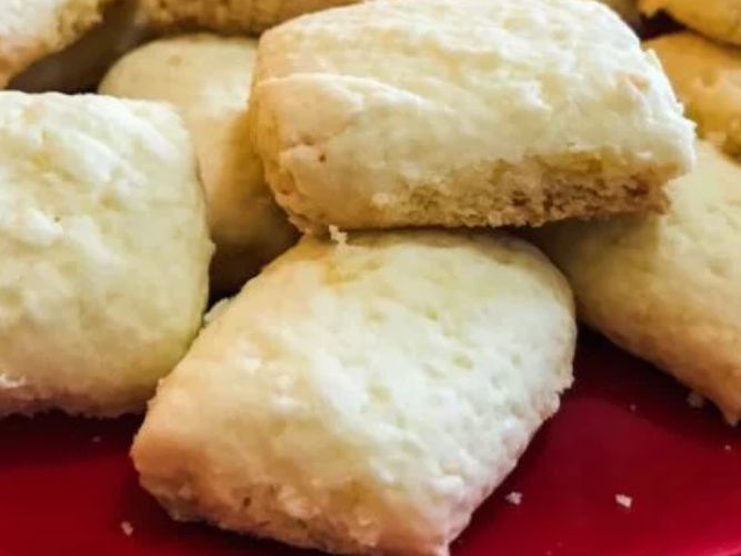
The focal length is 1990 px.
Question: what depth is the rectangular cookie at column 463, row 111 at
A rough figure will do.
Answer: 233 millimetres.

